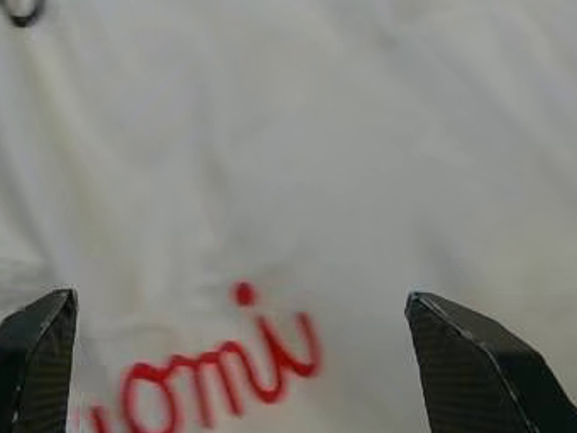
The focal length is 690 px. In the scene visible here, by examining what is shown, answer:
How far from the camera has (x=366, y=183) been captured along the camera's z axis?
219mm

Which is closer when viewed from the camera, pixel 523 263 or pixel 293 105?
pixel 523 263

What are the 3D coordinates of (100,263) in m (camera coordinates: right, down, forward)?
(-0.061, 0.015, 0.218)

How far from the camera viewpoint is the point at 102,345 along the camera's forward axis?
209 millimetres

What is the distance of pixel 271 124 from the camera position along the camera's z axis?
0.770 feet

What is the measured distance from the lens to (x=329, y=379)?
0.654ft

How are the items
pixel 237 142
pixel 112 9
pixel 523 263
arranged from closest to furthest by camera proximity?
pixel 523 263 → pixel 237 142 → pixel 112 9

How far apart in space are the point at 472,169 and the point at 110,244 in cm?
11.5

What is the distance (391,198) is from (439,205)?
1.4 cm

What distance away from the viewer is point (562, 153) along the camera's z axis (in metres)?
0.221

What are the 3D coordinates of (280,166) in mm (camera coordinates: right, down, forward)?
(-3, -16, 225)

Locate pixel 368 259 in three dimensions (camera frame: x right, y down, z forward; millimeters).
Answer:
(23, 13, 208)

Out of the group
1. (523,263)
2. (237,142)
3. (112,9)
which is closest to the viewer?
(523,263)

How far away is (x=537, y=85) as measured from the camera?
23.8cm

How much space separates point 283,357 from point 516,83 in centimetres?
11.9

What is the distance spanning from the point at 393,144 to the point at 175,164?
0.071 meters

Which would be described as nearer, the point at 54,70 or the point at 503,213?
the point at 503,213

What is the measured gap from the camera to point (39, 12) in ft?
0.886

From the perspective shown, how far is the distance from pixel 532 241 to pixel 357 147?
0.191 ft

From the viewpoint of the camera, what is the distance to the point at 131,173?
0.756ft

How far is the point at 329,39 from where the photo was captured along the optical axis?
0.257 m

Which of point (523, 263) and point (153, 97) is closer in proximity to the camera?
point (523, 263)

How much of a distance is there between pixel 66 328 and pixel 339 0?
200mm
